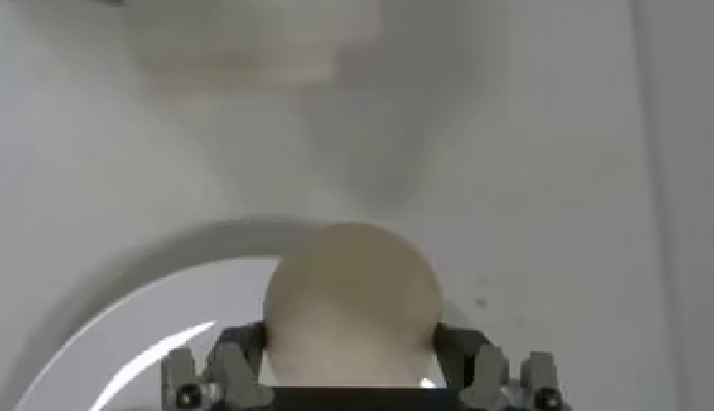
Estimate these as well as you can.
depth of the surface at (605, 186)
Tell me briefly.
The camera is separated from the surface at (605, 186) by 45.4 cm.
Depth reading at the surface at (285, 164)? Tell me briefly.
The camera sees the surface at (285, 164) at a depth of 39.2 cm.
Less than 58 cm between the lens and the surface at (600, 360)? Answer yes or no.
Yes.
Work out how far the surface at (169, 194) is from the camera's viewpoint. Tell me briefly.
Measured from the camera, the surface at (169, 194) is 37.1 cm away.
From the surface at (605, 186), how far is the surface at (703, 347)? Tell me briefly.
The Euclidean distance from the surface at (605, 186) to the surface at (703, 347) measures 13.6 cm.
